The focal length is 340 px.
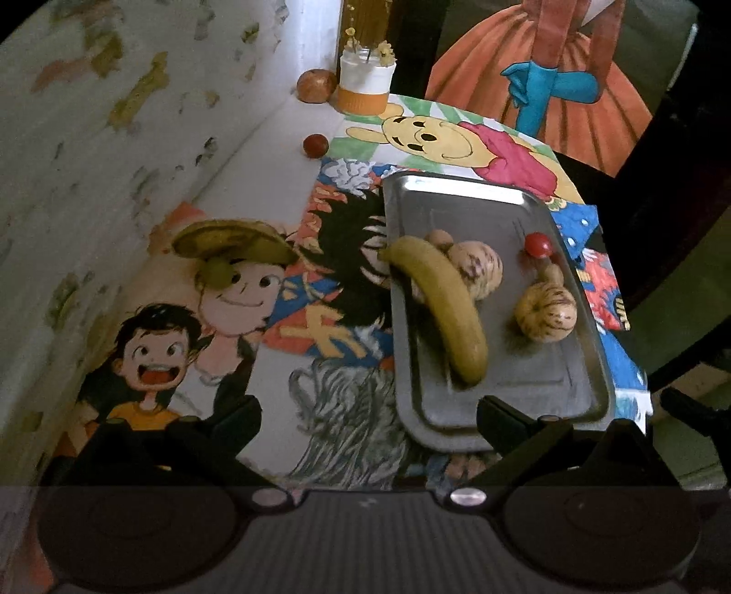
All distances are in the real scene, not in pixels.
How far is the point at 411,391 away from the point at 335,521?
0.595 ft

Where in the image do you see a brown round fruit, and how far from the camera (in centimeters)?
[316, 86], 45.0 centimeters

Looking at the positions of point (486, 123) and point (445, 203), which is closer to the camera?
point (445, 203)

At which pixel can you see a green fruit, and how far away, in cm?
(217,274), 25.9 cm

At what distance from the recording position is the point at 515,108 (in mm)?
670

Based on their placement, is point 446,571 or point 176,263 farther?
point 176,263

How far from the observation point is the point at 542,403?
9.85 inches

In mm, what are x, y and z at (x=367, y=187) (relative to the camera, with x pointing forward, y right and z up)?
(369, -1, 149)

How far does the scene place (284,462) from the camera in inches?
7.88

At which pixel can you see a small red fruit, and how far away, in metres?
(537, 245), 0.322 metres

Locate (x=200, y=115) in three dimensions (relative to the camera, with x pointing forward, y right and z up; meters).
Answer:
(0.247, -0.156, 0.188)

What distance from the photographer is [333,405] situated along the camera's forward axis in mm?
227

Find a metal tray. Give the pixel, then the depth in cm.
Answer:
(457, 201), 37.2 cm

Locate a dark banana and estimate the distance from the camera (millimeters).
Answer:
(229,238), 251 millimeters

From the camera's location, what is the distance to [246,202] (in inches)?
12.99

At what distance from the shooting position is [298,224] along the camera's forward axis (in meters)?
0.321

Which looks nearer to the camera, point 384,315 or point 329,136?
point 384,315

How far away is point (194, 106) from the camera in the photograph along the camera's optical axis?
0.230m

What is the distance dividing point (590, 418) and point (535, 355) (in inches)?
3.08

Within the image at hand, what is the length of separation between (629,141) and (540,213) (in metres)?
0.675

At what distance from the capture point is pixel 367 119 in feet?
1.543

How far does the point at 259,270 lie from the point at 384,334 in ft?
0.403
